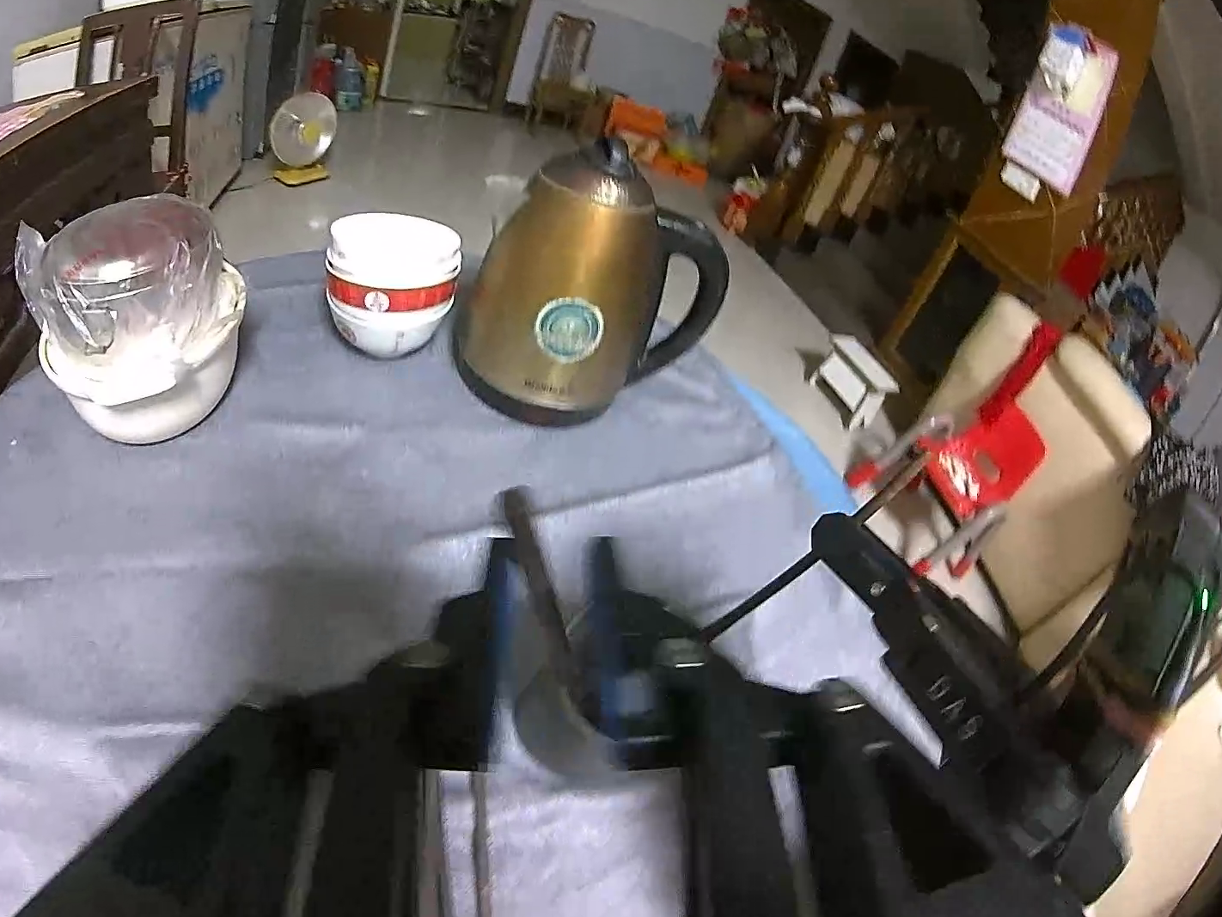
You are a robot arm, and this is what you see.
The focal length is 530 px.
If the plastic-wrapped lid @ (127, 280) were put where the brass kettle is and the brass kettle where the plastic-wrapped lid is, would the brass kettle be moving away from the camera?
No
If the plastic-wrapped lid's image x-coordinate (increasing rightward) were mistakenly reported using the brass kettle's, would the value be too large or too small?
Too large
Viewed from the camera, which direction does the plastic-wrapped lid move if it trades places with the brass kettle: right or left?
Right
